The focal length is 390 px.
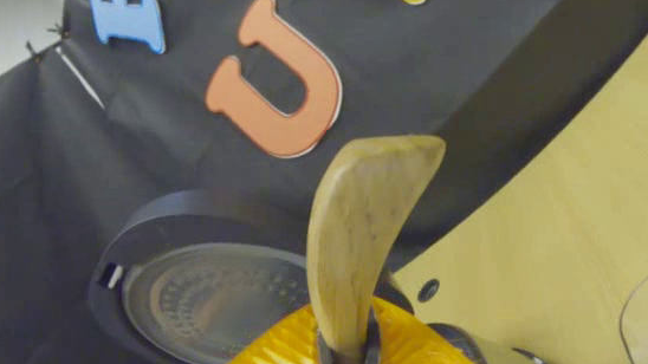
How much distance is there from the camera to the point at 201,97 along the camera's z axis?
2.808 ft

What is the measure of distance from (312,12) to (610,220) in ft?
2.056

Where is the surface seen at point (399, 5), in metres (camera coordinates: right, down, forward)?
(0.126, -0.337, 0.564)

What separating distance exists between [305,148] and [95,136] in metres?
0.677

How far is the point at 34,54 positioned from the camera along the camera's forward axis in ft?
3.175

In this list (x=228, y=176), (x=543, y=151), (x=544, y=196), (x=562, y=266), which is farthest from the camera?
(x=228, y=176)

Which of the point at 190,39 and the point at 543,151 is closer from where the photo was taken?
the point at 543,151

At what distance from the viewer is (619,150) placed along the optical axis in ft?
1.398

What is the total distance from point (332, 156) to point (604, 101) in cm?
56.0

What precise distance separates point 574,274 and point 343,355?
1.336ft

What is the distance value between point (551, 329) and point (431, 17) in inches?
22.03

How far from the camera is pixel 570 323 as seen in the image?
1.077 ft

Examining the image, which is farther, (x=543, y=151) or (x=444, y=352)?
(x=543, y=151)

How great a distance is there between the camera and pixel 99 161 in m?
0.962

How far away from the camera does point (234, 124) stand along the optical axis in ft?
2.794

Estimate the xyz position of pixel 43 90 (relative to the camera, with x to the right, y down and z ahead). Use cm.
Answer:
(-94.5, -29.6, 96.1)

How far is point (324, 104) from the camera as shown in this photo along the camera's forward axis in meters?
0.732

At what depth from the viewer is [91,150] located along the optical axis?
0.966 meters

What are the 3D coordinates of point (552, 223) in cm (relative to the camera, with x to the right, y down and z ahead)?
(33.6, 8.3, 48.5)

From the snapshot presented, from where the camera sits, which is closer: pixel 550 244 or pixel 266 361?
pixel 266 361

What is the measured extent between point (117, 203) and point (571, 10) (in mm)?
1158

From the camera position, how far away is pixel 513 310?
43.8cm

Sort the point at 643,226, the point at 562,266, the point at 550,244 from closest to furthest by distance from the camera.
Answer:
the point at 643,226
the point at 562,266
the point at 550,244
